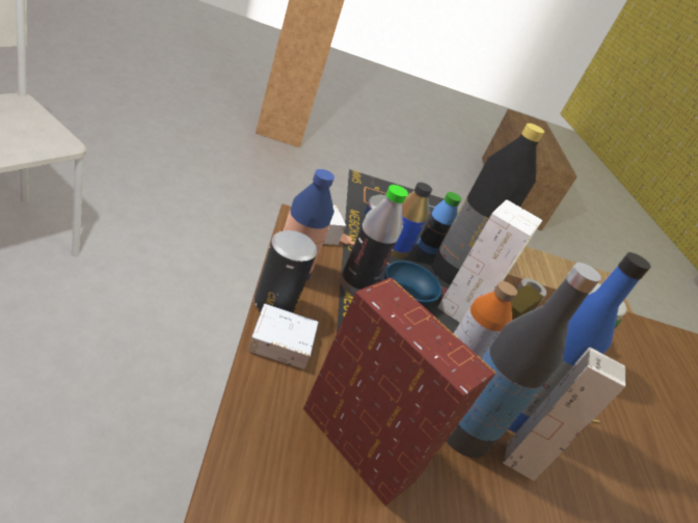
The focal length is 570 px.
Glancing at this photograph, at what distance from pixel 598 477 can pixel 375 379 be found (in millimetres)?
411

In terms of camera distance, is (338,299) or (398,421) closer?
(398,421)

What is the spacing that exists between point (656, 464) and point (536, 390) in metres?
0.337

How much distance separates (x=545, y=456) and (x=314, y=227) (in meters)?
0.444

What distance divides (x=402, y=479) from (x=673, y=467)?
50.1 centimetres

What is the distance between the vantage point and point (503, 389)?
0.684 m

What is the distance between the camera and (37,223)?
215.7 cm

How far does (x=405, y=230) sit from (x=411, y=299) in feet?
1.366

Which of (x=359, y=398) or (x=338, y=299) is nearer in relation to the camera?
(x=359, y=398)

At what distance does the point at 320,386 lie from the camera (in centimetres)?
69.2

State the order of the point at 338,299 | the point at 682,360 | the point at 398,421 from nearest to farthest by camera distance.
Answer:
the point at 398,421 → the point at 338,299 → the point at 682,360

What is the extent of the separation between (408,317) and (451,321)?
1.276ft

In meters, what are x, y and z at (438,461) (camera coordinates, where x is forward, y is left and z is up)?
(0.738, -0.116, -0.259)

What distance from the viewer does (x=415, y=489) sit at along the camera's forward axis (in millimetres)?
694

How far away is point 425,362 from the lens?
1.850 ft

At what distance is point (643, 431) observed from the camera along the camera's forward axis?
917 mm

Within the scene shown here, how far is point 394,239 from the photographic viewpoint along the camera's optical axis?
2.891 feet

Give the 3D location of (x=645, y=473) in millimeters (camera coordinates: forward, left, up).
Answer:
(845, -433, -311)

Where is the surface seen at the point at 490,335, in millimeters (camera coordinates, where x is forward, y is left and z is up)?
(848, -210, -110)

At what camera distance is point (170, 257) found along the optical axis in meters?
2.254

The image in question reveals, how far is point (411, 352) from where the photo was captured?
1.880 ft

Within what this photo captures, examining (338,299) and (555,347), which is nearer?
(555,347)

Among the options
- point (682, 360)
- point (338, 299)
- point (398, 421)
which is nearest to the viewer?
point (398, 421)
